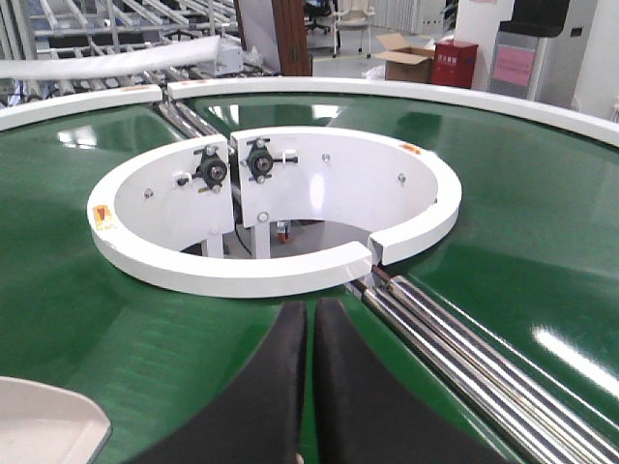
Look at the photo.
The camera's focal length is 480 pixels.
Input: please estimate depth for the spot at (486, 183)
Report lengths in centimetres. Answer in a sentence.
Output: Relative to the camera, the spot at (486, 183) sits at a depth of 94.4 cm.
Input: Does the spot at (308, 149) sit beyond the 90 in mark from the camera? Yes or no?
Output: no
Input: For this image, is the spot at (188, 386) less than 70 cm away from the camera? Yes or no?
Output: yes
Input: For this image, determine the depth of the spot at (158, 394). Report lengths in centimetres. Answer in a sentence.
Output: The z-distance from the camera to the spot at (158, 394) is 47.9 cm.
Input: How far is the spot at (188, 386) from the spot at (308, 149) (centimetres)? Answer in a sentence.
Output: The Euclidean distance from the spot at (188, 386) to the spot at (308, 149) measures 70.9 cm.
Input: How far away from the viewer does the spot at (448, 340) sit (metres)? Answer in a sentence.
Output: The camera is separated from the spot at (448, 340) by 0.553 m.
